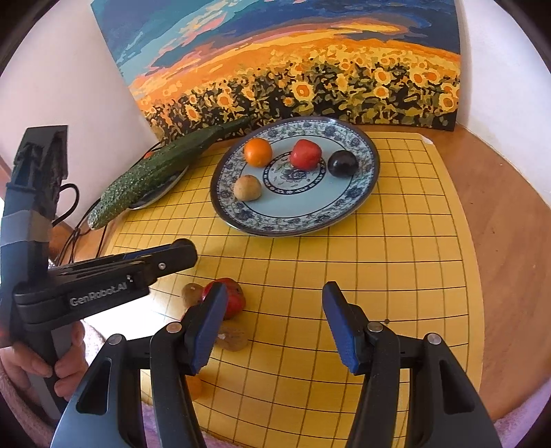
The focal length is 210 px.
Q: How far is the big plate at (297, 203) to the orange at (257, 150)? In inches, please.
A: 3.0 inches.
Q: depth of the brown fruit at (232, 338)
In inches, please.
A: 5.0 inches.
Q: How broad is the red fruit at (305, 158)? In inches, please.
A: 1.1 inches.
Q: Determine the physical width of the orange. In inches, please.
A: 1.2 inches.
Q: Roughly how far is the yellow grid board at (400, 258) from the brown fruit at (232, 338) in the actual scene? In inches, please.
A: 5.3 inches.
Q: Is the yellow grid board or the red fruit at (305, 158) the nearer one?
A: The yellow grid board.
